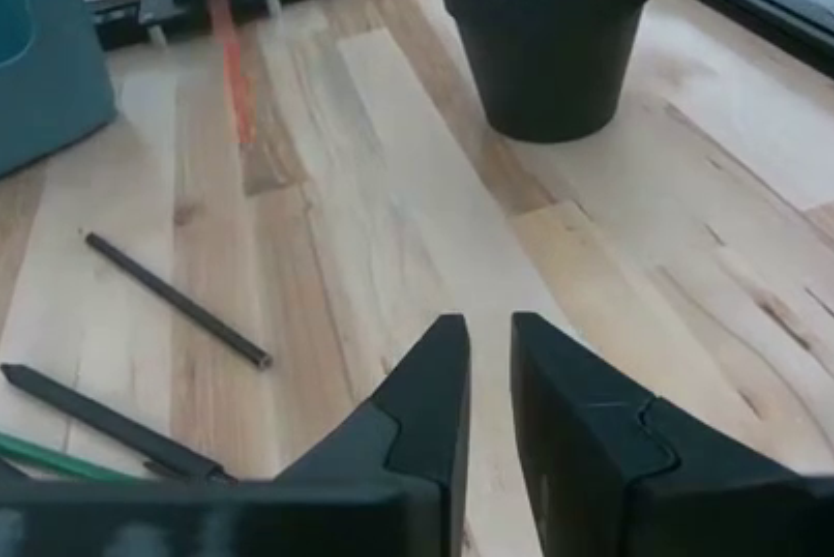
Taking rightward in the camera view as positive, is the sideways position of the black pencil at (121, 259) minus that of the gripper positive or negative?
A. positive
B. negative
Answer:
B. negative
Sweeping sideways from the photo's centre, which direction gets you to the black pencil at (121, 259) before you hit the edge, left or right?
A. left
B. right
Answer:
A. left
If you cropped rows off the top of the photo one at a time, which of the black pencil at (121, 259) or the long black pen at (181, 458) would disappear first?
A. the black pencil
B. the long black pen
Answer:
A. the black pencil
